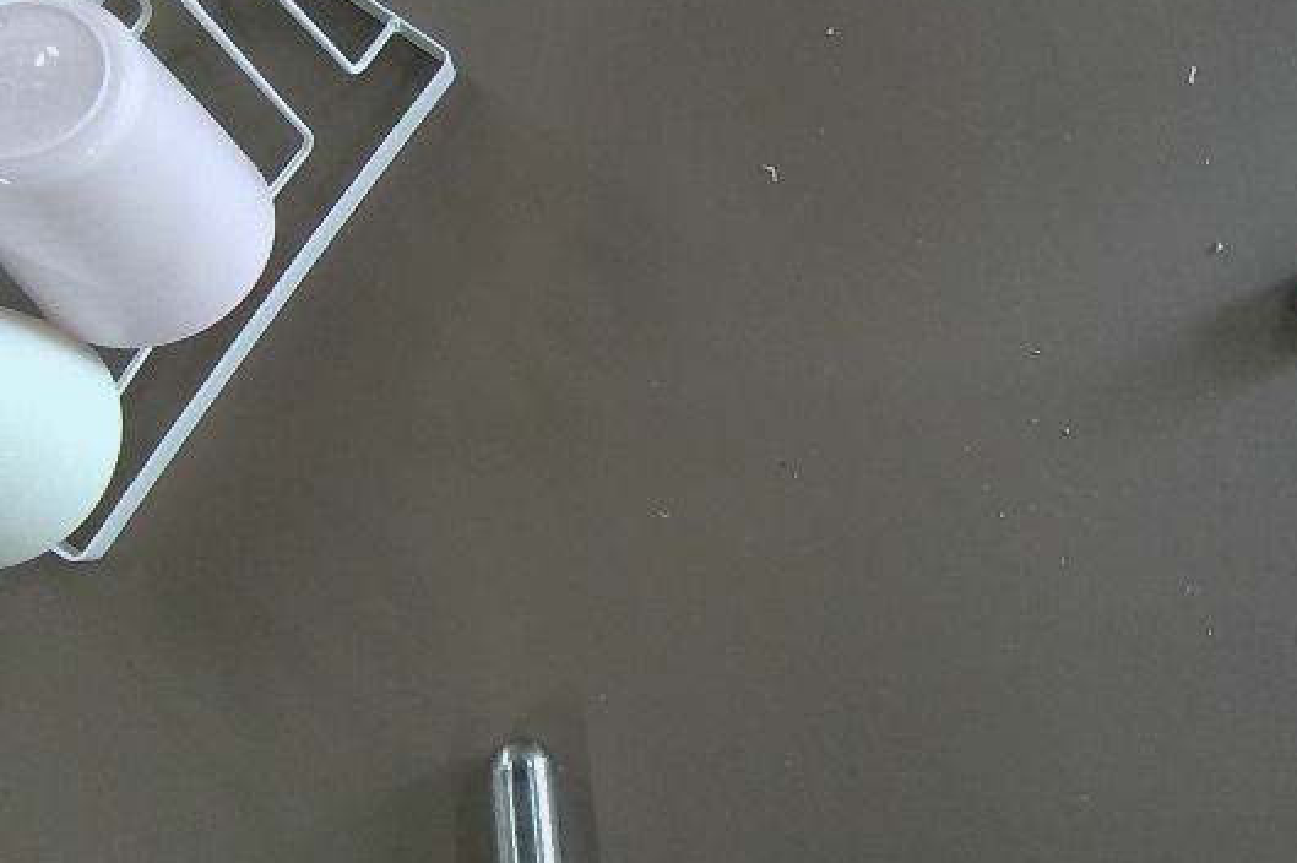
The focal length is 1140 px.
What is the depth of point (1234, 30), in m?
0.460
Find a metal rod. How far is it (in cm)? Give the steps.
Location: (523, 766)
Edge pixels: (499, 848), (560, 843)
Size in the image = √((560 - 499)² + (848 - 843)²) = 61 px
True size ≈ 2.1 cm
Distance from the camera = focal length × true size / size in the image = 1140 × 2.1 / 61 = 39.2 cm
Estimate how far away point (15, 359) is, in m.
0.294
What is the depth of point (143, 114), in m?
0.277
